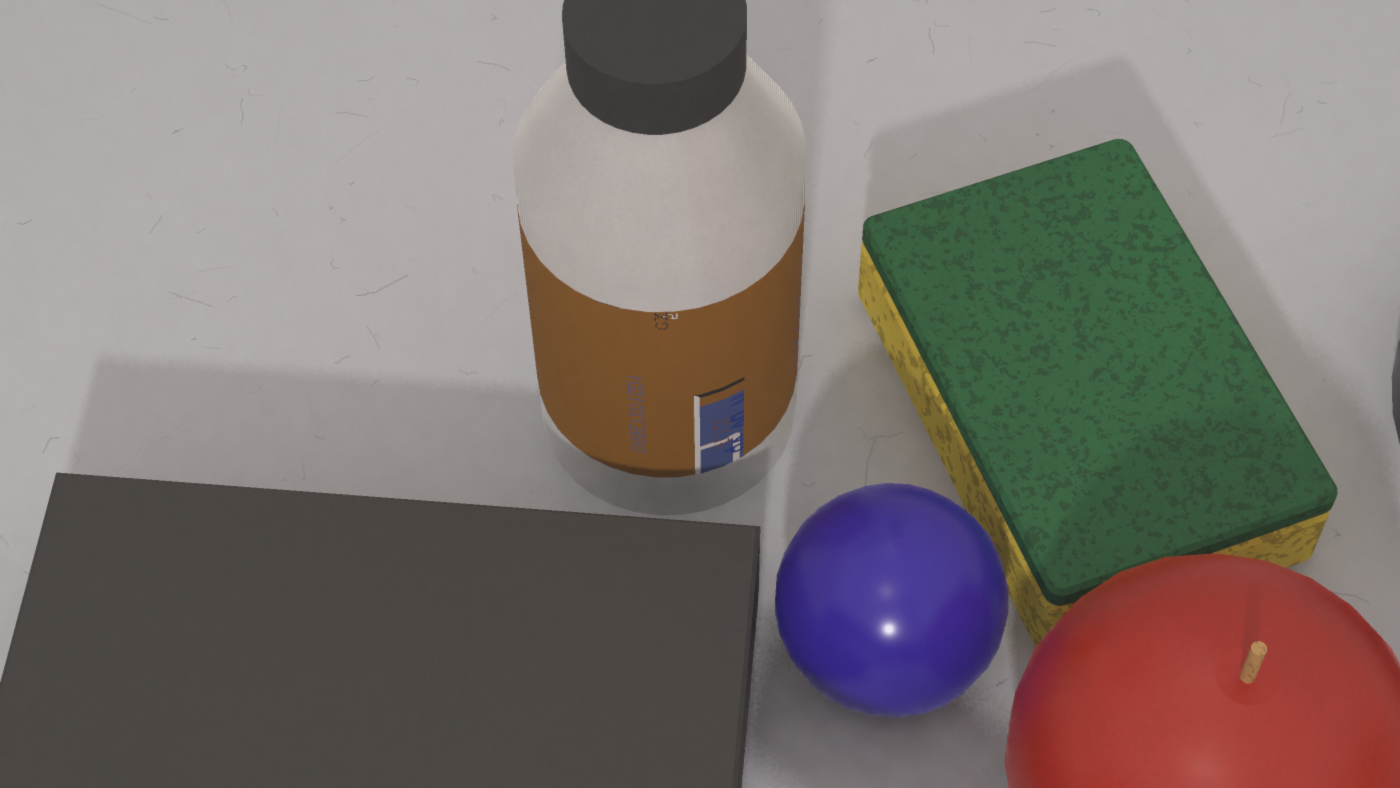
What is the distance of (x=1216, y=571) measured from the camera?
0.415 meters

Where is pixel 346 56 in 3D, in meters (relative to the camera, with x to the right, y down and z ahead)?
(-0.079, -0.075, 0.553)

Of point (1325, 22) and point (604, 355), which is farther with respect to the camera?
point (1325, 22)

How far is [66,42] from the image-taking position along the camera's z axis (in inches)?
21.86

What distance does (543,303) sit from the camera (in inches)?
17.58

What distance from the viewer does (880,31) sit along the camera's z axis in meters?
0.555

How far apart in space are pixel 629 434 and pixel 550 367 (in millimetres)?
19

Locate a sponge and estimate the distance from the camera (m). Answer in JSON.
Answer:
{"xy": [1087, 379], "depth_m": 0.475}

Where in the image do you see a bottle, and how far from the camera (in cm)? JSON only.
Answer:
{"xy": [662, 253], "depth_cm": 41.7}

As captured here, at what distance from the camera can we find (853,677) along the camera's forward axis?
1.442ft

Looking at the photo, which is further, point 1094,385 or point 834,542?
point 1094,385

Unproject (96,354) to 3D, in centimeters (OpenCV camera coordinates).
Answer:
(-12.4, -0.8, 51.1)

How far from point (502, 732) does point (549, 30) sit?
0.614ft

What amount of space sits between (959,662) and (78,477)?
16.6cm

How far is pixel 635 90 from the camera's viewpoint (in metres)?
0.395

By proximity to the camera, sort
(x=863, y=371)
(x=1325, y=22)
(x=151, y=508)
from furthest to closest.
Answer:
1. (x=1325, y=22)
2. (x=863, y=371)
3. (x=151, y=508)

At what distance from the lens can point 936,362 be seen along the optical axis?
1.567ft

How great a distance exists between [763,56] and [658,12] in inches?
6.00

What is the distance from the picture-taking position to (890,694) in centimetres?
44.1
